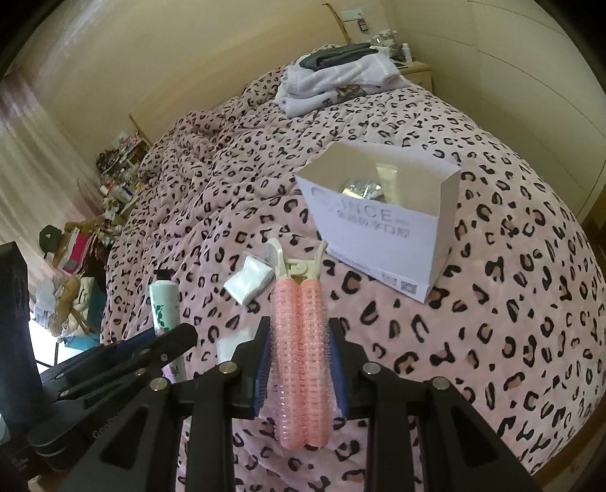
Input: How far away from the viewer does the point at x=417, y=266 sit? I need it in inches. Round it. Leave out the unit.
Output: 10
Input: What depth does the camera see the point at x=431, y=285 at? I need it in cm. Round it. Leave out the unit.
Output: 31
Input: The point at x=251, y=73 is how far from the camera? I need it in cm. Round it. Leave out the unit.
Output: 116
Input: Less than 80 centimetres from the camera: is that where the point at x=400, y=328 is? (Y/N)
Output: Y.
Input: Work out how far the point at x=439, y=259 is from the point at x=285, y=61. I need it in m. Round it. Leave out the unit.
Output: 1.61
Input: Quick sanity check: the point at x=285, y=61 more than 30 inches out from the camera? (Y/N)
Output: Y.
